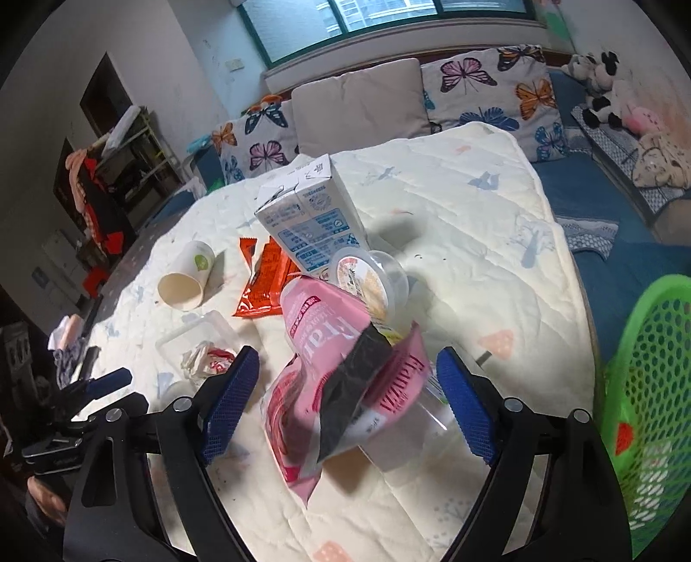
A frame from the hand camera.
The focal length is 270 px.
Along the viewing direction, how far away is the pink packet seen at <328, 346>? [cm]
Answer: The camera is 9.5 cm from the pink packet seen at <328, 346>.
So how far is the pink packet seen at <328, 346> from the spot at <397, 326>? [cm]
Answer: I get 11.1 cm.
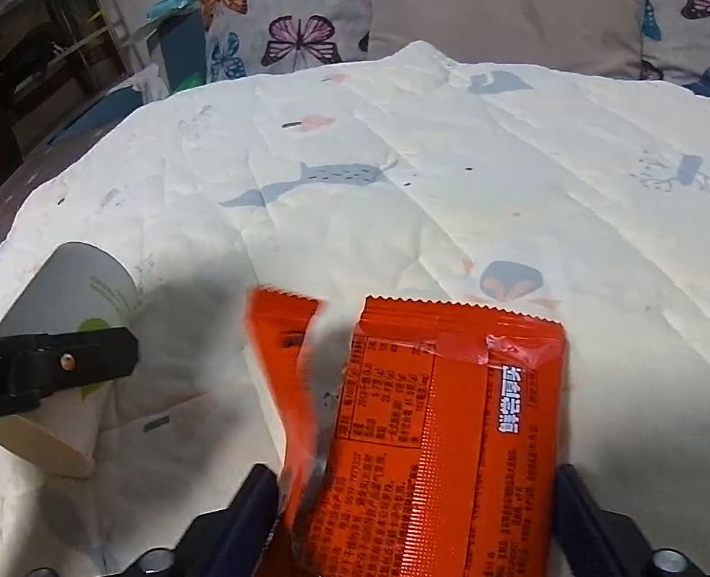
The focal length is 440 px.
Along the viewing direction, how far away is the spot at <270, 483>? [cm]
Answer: The camera is 10.0 cm from the spot at <270, 483>.
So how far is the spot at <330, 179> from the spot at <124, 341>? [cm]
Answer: I get 12.9 cm.
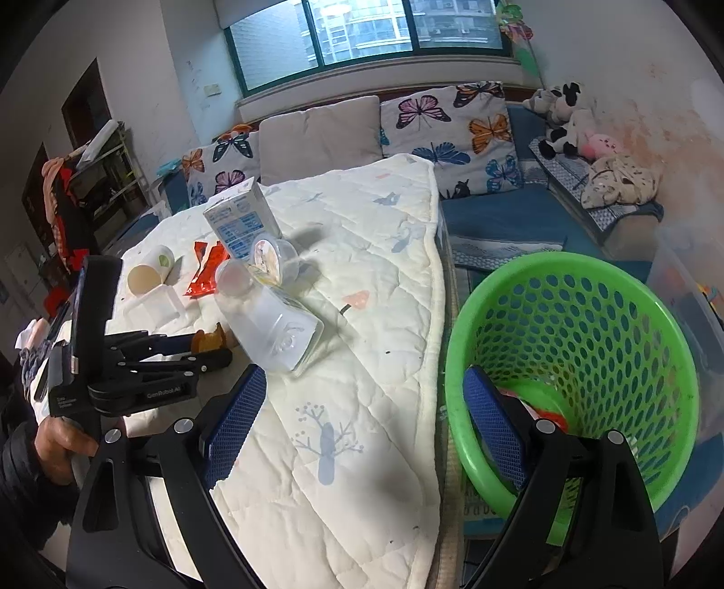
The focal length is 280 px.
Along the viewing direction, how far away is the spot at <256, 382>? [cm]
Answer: The camera is 10.2 cm from the spot at <256, 382>.
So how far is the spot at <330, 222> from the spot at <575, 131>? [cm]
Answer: I get 103.8 cm.
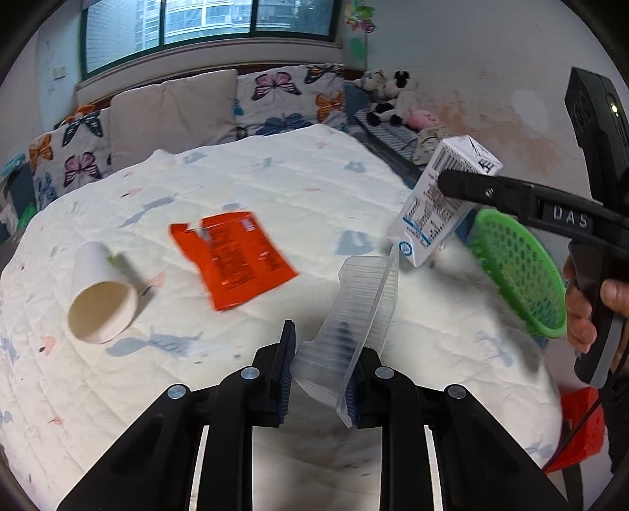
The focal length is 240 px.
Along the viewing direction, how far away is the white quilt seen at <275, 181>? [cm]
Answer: The camera is 32.9 cm from the white quilt seen at <275, 181>.
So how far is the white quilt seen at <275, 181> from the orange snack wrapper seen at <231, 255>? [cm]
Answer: I get 16.2 cm.
